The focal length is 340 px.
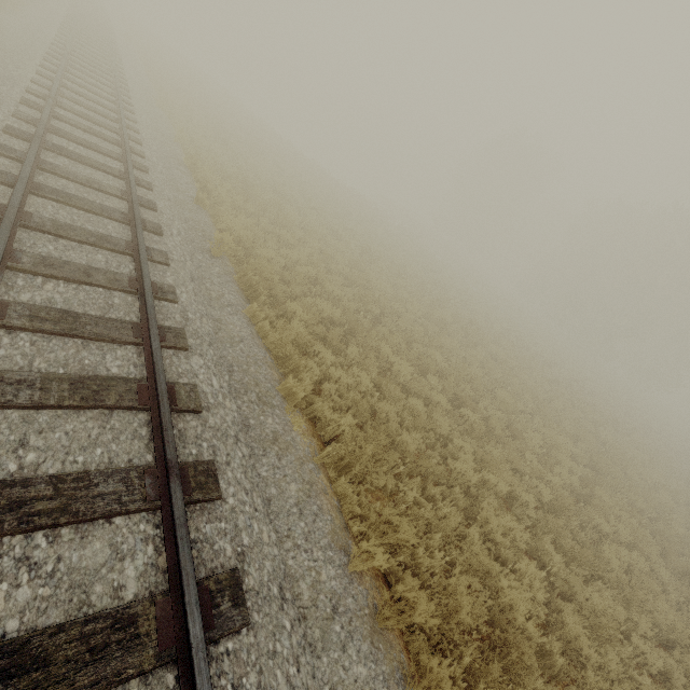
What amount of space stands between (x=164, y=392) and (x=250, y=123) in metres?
34.3

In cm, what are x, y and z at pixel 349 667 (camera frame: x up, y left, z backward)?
(-290, -4, -310)

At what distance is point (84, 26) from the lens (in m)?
19.8

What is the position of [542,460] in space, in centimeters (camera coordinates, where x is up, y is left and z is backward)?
(-333, -569, -991)

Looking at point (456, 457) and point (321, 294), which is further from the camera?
point (321, 294)

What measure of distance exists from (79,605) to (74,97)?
12831 mm

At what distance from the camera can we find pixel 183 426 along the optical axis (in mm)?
3830

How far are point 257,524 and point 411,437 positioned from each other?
13.0 ft

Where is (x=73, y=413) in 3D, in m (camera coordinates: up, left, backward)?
(-0.65, 2.58, -3.28)

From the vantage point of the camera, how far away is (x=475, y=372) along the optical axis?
39.7ft

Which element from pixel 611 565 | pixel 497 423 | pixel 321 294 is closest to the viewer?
pixel 611 565

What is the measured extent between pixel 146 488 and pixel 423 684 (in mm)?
3143

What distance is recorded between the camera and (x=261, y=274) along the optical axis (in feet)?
27.2

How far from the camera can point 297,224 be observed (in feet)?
46.1

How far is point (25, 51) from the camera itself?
10.8 m

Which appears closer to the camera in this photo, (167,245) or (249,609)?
(249,609)

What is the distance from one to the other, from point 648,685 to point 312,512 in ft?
20.8

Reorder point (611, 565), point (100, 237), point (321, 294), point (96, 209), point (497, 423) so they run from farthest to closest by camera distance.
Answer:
1. point (321, 294)
2. point (497, 423)
3. point (611, 565)
4. point (96, 209)
5. point (100, 237)

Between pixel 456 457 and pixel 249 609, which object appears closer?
pixel 249 609

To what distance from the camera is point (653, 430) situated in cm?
2625
